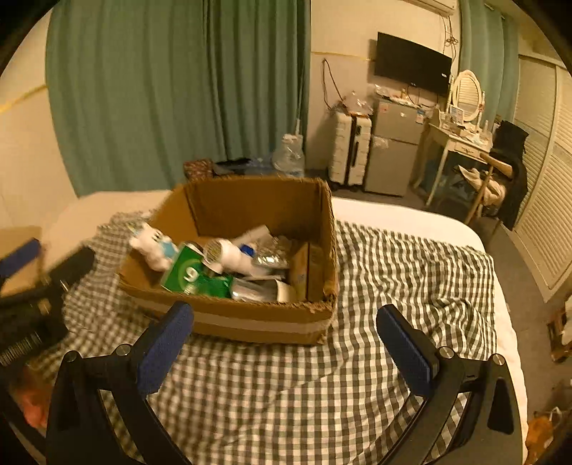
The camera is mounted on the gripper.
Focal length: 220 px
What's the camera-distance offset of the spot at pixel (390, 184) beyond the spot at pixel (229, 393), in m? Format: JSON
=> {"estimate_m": 1.42}
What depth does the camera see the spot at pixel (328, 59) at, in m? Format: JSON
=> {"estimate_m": 1.38}
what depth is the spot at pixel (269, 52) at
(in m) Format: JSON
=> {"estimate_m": 1.42}
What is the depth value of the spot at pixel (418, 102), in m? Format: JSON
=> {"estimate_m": 1.43}
